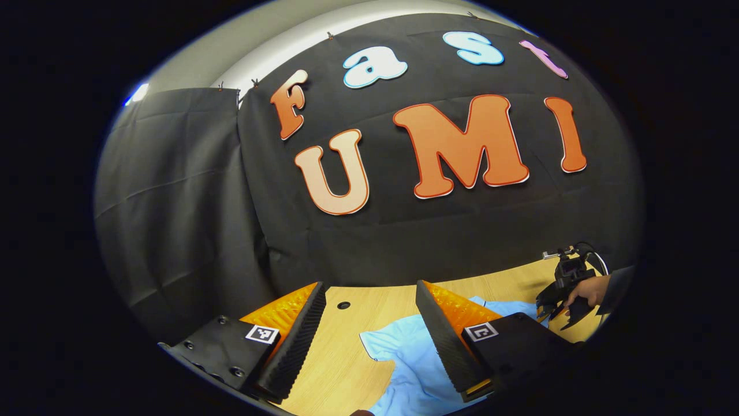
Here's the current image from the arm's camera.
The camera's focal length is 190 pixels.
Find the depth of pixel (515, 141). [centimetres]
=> Close to 37 centimetres.
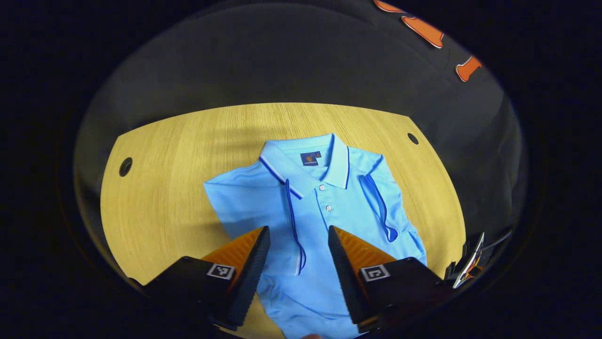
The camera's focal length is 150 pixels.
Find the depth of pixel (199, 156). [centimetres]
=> Close to 24 centimetres.
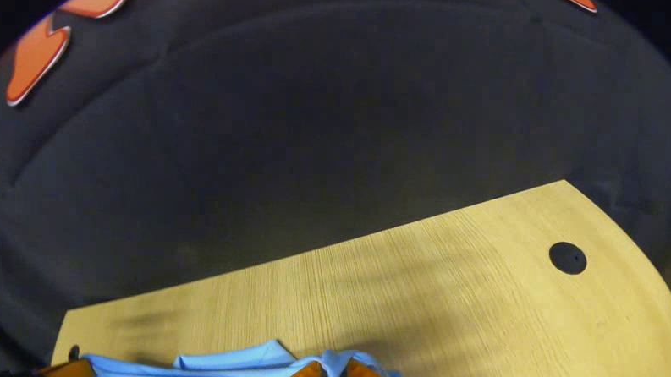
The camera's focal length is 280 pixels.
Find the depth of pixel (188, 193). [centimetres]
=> Close to 24 centimetres.
